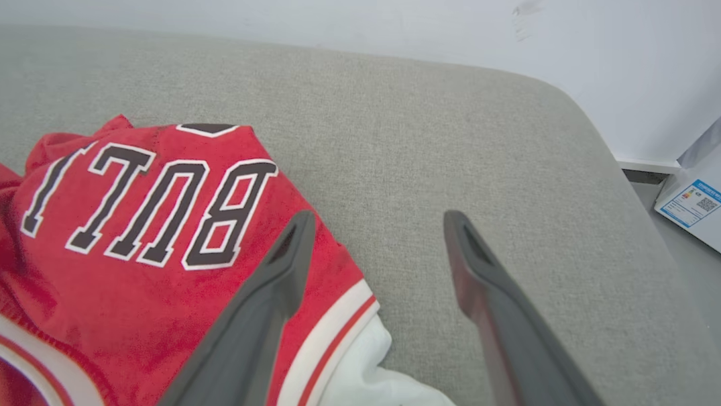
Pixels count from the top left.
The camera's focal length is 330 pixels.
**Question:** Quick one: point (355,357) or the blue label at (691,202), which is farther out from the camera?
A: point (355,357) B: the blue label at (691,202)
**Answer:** B

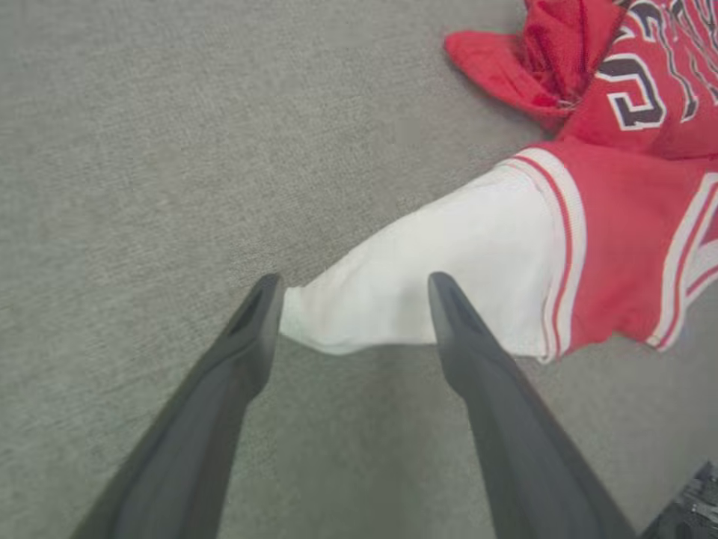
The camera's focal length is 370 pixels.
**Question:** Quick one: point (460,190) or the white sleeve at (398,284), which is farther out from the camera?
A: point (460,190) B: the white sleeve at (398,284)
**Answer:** A

